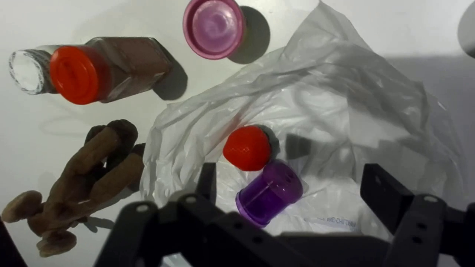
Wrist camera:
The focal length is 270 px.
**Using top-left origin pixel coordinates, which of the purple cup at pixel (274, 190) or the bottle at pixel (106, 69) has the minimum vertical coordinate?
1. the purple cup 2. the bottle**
2

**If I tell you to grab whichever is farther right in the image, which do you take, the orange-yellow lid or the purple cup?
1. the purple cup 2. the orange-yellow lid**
1

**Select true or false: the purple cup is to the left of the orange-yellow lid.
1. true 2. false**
2

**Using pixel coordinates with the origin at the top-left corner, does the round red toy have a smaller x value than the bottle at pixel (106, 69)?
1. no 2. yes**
1

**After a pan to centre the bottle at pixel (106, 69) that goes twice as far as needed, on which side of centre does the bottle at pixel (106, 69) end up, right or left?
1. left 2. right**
2

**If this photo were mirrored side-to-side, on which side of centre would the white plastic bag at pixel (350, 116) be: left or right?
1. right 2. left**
2

